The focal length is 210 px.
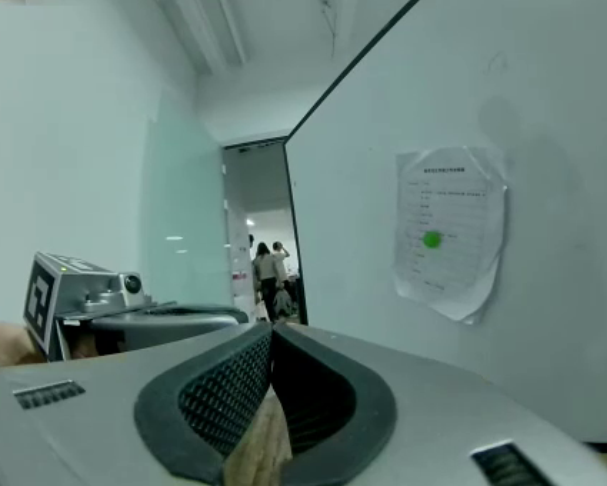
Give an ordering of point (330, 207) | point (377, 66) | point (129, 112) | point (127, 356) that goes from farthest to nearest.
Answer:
point (129, 112), point (330, 207), point (377, 66), point (127, 356)

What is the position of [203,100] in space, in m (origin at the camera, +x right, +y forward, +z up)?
(-0.994, 1.739, 1.427)

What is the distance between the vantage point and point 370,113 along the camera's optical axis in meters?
0.441

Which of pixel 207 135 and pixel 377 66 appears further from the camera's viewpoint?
pixel 207 135

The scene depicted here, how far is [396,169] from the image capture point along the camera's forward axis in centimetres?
41.0

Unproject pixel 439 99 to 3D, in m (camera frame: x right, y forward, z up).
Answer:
(0.251, 0.305, 0.244)

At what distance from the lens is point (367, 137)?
18.14 inches

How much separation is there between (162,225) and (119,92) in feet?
2.748

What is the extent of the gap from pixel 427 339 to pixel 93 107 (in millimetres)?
1515

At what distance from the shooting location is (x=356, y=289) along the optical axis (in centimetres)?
54.9

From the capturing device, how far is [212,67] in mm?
1657

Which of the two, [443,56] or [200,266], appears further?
[200,266]

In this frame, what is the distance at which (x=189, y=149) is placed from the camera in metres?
1.334

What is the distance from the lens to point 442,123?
12.33 inches

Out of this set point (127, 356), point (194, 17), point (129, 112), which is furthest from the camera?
point (194, 17)

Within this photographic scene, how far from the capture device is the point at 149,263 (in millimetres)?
951

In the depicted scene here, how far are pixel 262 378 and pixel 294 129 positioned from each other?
0.786 meters

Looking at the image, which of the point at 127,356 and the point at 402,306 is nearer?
the point at 127,356

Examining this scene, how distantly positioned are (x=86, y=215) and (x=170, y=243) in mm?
500

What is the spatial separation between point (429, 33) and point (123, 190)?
1.335 m

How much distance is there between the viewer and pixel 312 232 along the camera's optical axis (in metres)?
0.698

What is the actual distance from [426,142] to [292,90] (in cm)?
195.7

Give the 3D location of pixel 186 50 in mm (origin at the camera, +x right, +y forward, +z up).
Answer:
(-1155, 1468, 1934)
